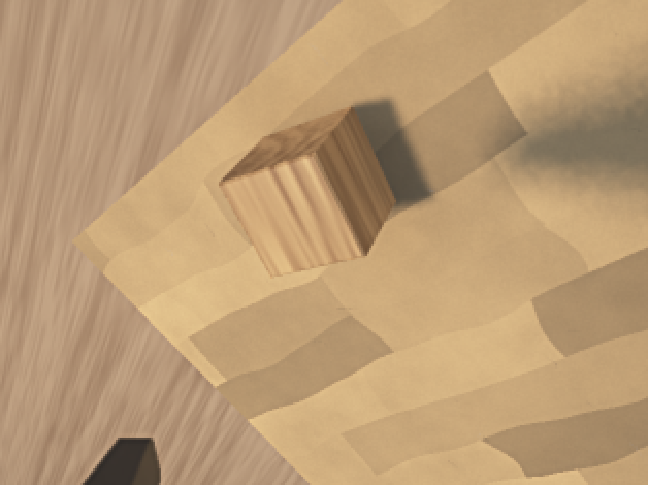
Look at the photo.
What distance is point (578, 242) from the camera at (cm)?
24.8 cm
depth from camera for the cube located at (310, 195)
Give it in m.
0.228 m
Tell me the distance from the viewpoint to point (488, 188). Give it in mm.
249 mm
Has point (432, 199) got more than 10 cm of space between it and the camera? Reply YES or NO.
YES
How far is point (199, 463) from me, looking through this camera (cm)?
40.3 cm
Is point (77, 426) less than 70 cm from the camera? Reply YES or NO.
YES
